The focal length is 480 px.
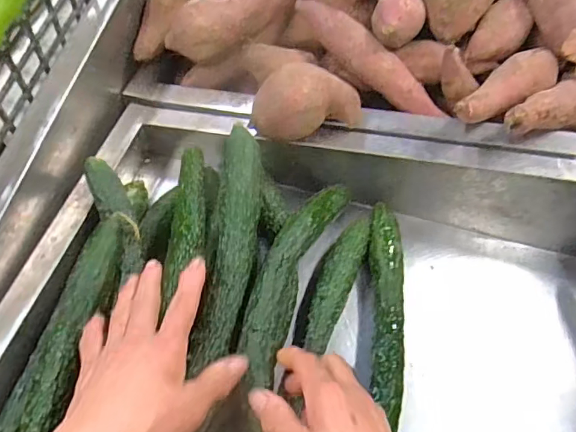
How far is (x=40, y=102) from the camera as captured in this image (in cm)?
45.6

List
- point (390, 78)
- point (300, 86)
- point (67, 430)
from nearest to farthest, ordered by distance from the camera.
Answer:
1. point (67, 430)
2. point (300, 86)
3. point (390, 78)

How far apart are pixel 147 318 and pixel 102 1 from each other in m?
0.370

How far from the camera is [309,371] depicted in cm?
33.3

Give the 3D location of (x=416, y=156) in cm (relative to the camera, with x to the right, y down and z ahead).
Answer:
(13.0, -6.0, 48.4)

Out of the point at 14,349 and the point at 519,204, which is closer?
the point at 14,349

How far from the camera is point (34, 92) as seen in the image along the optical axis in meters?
0.459

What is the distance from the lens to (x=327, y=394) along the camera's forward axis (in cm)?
30.7

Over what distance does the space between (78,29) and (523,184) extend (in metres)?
0.477

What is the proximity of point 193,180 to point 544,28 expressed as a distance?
389mm

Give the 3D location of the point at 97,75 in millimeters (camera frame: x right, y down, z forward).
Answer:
(-202, -149, 509)

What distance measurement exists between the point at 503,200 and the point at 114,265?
387 mm

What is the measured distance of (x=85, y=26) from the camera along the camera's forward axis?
0.503 metres

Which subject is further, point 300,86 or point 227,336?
point 300,86

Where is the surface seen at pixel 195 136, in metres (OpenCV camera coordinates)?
(-0.108, -0.092, 0.557)

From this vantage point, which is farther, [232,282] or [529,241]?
[529,241]

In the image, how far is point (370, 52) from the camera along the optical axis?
1.644 feet

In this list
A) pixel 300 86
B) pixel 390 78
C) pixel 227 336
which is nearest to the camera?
pixel 227 336

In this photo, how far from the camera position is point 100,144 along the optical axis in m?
0.525

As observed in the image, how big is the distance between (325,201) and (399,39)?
18.3cm

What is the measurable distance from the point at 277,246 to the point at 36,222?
0.232 metres

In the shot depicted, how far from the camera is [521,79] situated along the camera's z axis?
48.6 cm

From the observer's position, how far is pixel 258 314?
394 mm
